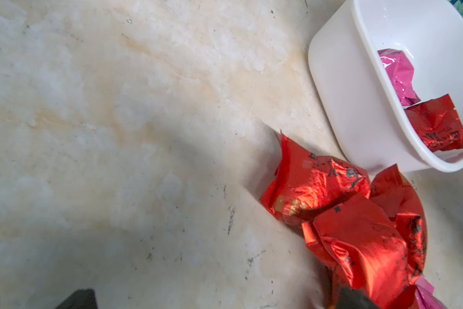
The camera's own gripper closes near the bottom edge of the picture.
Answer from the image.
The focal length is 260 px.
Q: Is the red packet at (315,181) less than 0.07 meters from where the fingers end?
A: No
